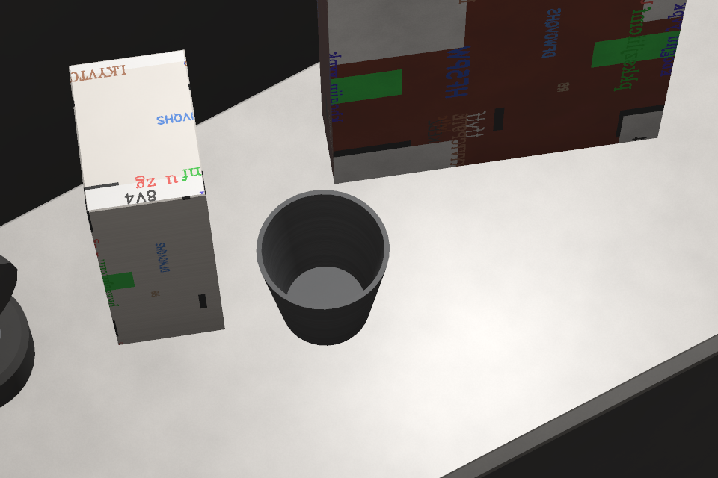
Measure how far the box at (146,196) and the point at (453,459) are from each other.
Answer:
26 cm.
distance camera the point at (9,247)
Answer:
148 cm.
60 cm — is the point at (90,351) closer than that to the camera? Yes or no?
Answer:
No.
How far from the camera would you say the box at (146,196) is?
Answer:
129 cm.
Can you tell how far the point at (166,172) is from the camera?
Answer:
130 cm.
